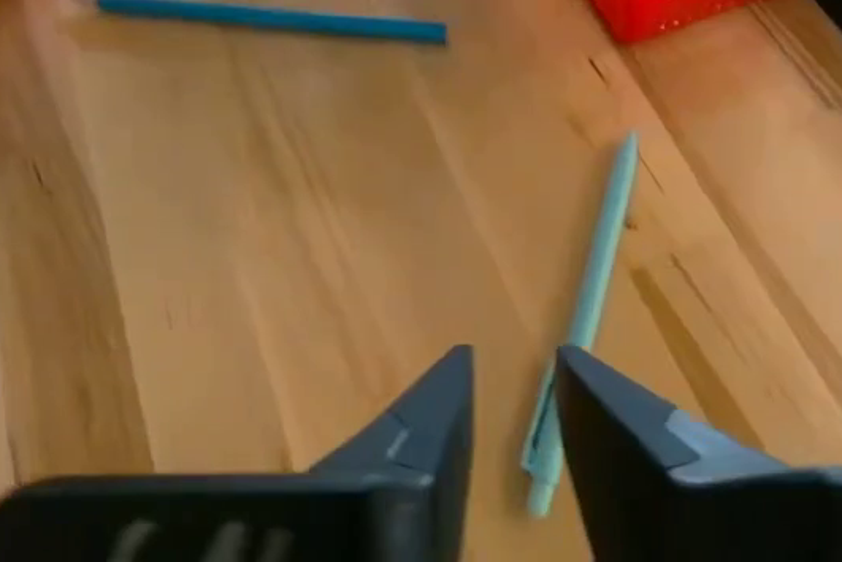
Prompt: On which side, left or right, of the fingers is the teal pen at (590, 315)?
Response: right

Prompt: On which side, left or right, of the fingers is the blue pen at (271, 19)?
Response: left

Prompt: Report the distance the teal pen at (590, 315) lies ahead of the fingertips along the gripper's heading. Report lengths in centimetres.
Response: 7.0

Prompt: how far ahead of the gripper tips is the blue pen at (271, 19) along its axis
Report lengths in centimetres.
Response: 15.3

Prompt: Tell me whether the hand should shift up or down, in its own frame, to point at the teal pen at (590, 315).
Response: down

